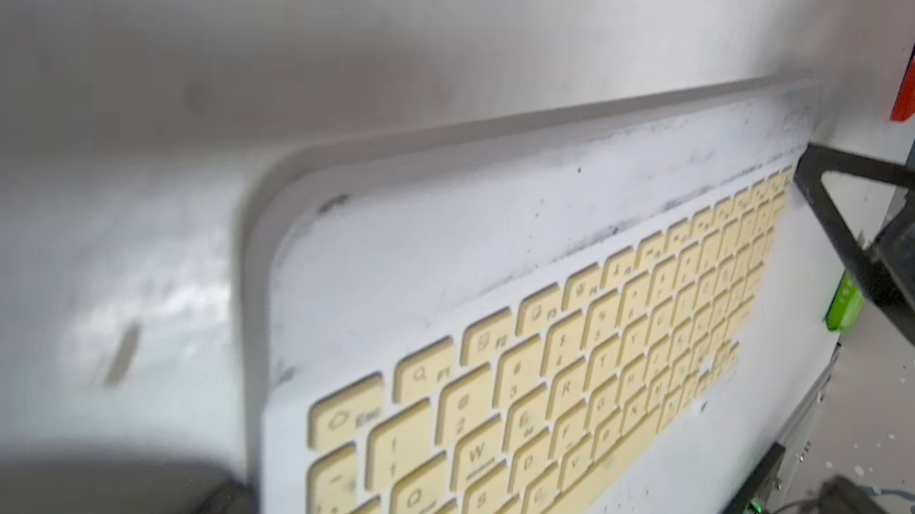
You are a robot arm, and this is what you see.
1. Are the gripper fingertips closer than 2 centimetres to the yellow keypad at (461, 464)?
No
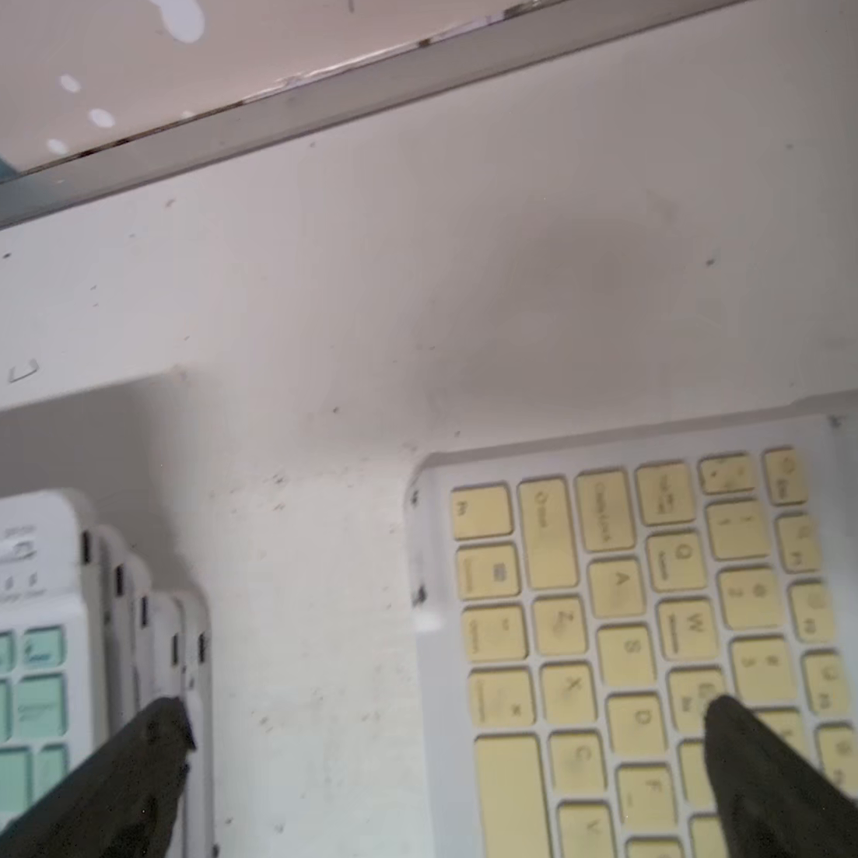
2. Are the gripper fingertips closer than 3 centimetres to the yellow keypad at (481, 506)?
No
